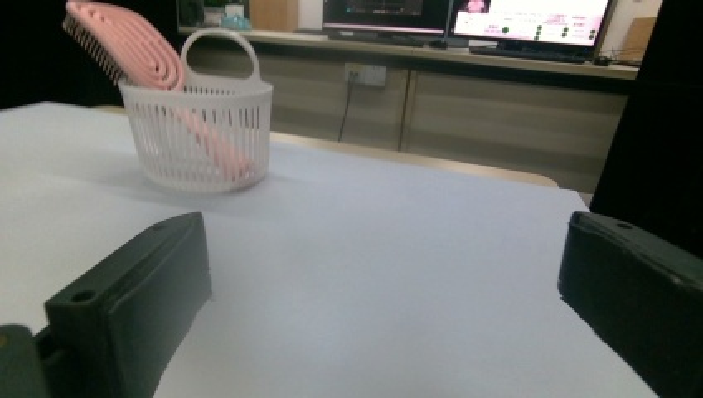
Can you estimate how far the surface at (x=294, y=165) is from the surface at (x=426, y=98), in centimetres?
118
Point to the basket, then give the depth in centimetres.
(x=199, y=138), 31 cm
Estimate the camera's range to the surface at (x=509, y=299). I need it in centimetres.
23
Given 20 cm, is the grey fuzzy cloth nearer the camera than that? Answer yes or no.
not found
